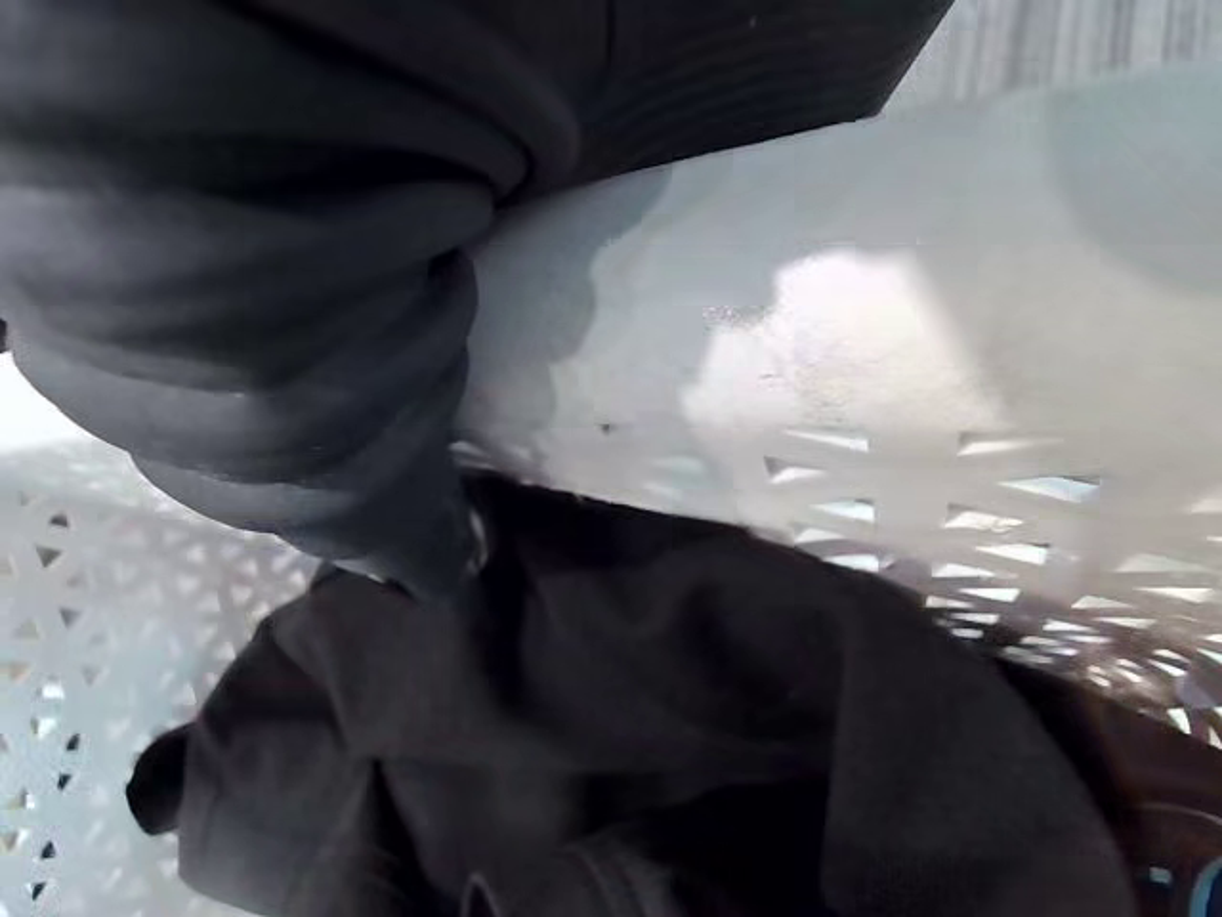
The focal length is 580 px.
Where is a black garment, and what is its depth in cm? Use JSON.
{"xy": [774, 765], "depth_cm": 11.2}
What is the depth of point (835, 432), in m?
0.07
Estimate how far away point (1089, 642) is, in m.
0.10
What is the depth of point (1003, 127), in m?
0.04
